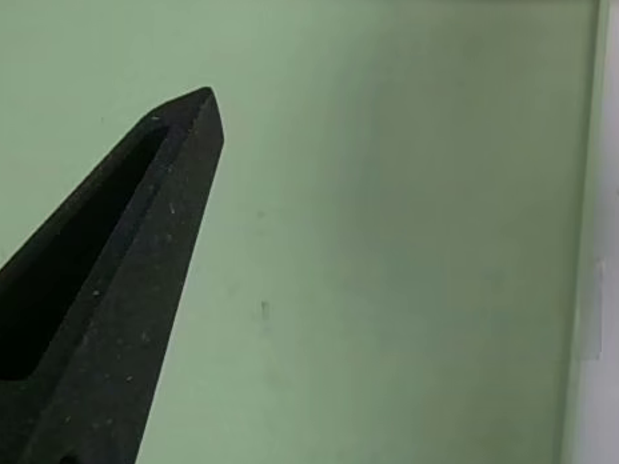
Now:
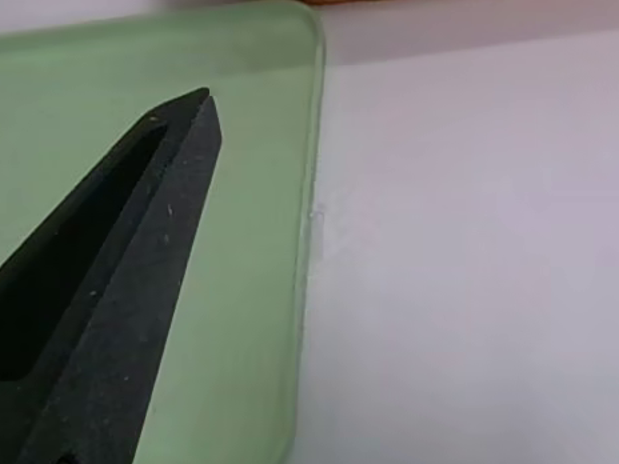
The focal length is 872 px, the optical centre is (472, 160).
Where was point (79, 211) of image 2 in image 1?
on the gripper
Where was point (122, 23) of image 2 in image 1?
out of view
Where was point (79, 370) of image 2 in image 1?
on the gripper
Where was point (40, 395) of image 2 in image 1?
on the gripper
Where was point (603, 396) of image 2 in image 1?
out of view
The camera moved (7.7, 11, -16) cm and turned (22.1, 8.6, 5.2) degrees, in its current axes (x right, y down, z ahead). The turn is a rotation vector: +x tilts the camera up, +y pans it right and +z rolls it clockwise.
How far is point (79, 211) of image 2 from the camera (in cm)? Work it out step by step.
In image 1: it moves with the camera, so can't triangulate
Estimated depth ≈ 9.6 cm
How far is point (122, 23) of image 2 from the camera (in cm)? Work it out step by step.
In image 1: out of view, so can't triangulate
Estimated depth ≈ 48.1 cm
